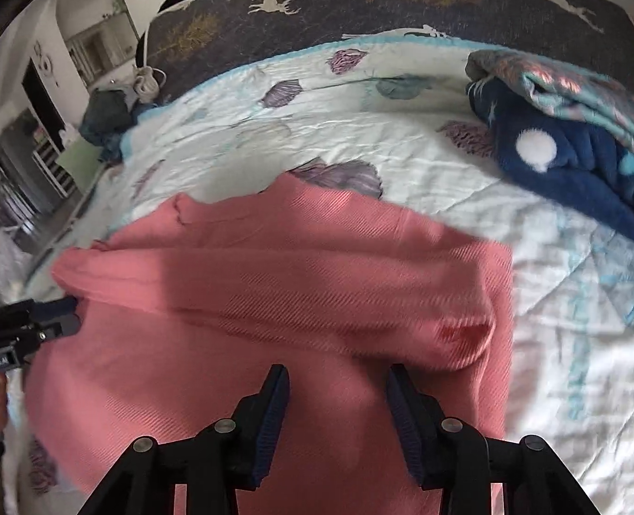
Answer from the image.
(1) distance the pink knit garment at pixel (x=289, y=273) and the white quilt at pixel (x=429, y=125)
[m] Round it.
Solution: 0.25 m
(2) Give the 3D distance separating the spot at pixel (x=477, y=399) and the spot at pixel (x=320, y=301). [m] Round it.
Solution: I get 0.08 m.
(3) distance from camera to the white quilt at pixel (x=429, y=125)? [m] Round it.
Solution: Approximately 0.28 m.
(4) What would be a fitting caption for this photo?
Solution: A robotic gripper reaches toward a partly folded pink top on a bed.
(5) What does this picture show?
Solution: A black two-fingered gripper is over a pink long-sleeved garment lying on a white patterned quilt, with folded blue fabric to the right and part of another gripper at the left edge.
